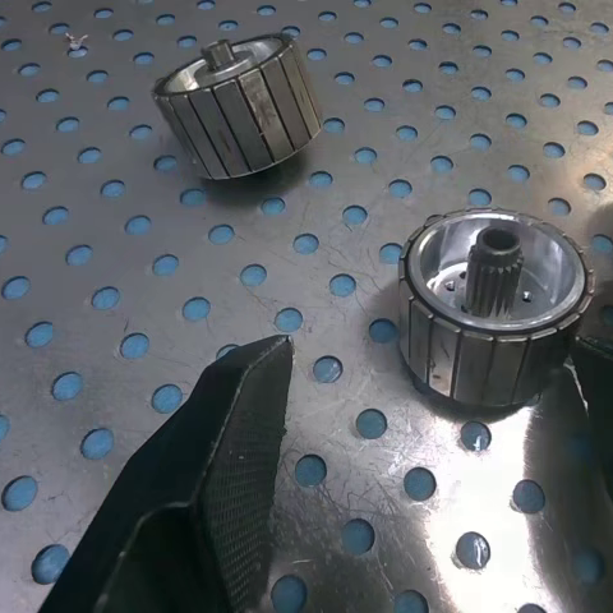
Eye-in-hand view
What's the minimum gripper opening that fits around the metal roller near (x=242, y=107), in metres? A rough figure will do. 0.03
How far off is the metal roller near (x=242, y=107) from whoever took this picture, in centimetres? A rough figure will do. 11
